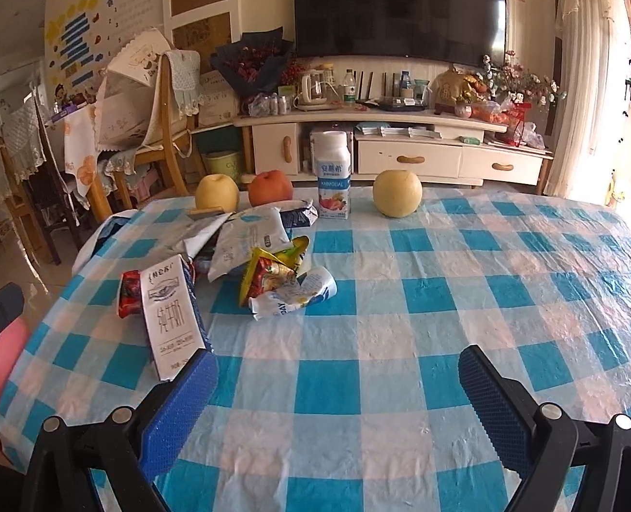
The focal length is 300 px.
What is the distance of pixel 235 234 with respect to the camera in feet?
1.17

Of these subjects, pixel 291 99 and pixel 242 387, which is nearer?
pixel 242 387

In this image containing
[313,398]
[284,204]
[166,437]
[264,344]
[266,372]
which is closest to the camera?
[166,437]

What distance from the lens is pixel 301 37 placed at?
133.7cm

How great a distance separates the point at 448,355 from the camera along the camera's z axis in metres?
0.25

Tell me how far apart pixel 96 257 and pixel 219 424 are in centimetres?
41.6

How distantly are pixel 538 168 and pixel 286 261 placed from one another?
5.777 feet

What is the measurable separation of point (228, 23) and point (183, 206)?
151.6 cm

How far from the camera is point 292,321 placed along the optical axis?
0.31 m

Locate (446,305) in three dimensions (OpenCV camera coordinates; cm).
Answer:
(14.5, 5.5, 30.5)

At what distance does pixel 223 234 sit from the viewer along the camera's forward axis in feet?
1.22

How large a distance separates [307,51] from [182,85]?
27.65 inches

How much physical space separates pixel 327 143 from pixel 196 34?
1.74m

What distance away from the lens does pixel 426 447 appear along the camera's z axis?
0.607 feet

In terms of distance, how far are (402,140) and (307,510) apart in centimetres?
152.5

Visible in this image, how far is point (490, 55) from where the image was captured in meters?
1.23

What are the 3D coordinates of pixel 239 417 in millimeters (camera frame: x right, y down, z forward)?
(-67, 136, 221)

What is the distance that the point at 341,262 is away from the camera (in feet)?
1.27

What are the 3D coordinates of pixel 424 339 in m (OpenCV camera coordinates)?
(0.107, 0.082, 0.273)

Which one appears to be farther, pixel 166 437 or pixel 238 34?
pixel 238 34

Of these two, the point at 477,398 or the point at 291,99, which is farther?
the point at 291,99

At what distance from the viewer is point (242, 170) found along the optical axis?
169.0cm

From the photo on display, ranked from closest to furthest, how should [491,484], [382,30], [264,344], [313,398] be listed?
[491,484]
[313,398]
[264,344]
[382,30]
